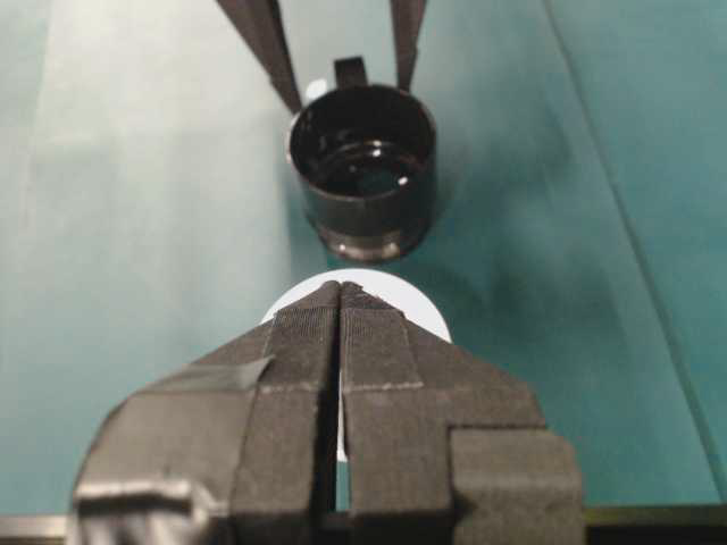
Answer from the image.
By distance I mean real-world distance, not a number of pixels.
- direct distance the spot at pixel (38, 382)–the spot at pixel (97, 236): 8.9cm
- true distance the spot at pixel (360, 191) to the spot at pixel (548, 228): 10.3cm
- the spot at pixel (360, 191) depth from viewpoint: 40.8cm
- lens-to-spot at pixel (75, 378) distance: 37.6cm
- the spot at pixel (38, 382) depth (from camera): 37.7cm
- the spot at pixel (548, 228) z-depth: 39.4cm
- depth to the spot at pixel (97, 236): 41.9cm
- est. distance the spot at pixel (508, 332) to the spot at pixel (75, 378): 22.0cm
